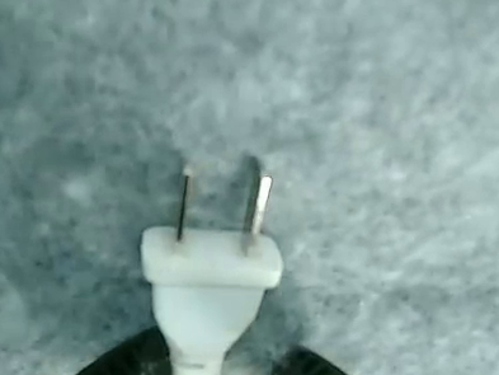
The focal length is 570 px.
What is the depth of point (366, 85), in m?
0.106
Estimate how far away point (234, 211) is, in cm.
11.6
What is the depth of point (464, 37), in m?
0.102
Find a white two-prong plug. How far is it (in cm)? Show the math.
Pixel: (210, 277)
Edge pixels: (152, 300), (278, 283)
Apparent size = √((278 − 152)² + (300 − 283)²) = 127 px
Real size ≈ 2.6 cm
Distance from the camera = focal length × real size ÷ apparent size = 570 × 2.6 ÷ 127 = 11.7 cm
